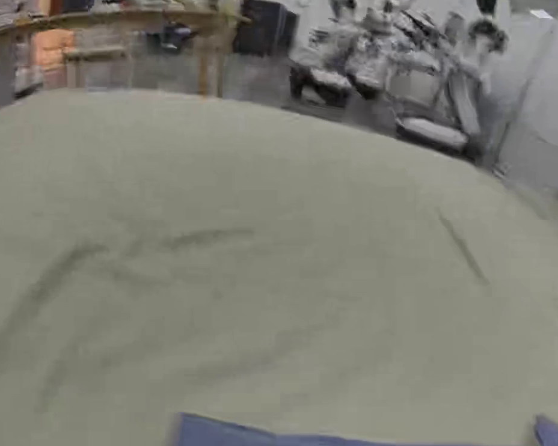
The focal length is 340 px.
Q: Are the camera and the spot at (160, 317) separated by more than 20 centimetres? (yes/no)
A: Yes
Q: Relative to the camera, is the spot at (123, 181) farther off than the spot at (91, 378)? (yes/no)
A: Yes
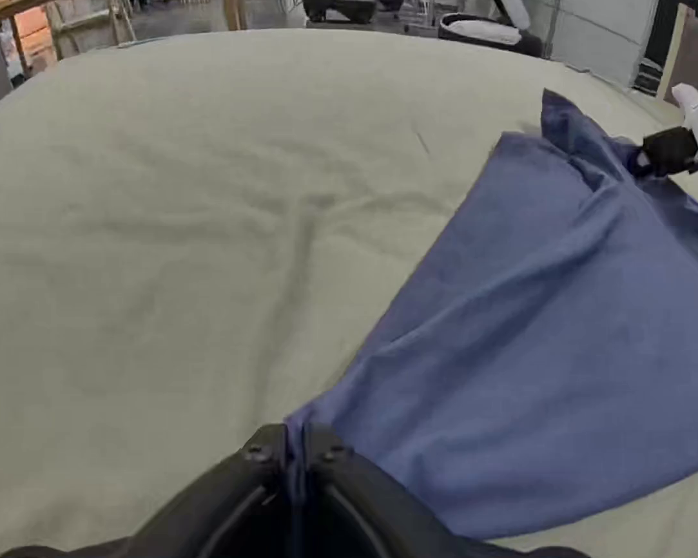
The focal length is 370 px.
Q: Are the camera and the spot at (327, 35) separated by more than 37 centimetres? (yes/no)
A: Yes
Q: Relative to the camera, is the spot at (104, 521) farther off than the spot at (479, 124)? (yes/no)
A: No
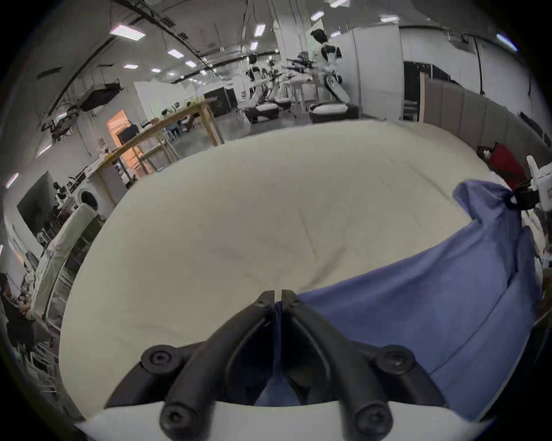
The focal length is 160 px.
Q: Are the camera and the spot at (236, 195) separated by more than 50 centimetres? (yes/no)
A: No
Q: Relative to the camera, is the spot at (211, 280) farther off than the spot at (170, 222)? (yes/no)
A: No
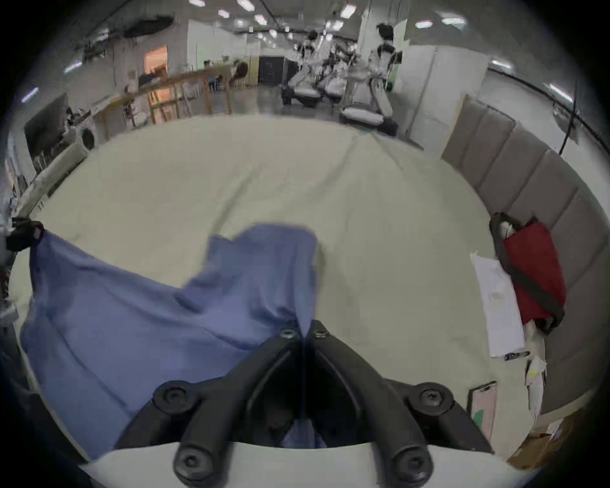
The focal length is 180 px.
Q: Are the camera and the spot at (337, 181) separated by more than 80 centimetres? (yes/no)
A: No
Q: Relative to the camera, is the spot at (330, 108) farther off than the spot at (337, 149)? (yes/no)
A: Yes
